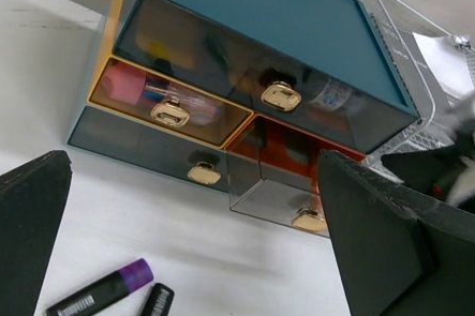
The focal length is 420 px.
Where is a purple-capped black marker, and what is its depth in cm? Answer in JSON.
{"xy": [100, 295], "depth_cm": 38.9}
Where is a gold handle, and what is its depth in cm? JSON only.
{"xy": [166, 111], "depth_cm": 42.8}
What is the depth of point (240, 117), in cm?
45.4
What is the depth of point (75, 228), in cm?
43.1
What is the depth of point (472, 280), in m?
0.063
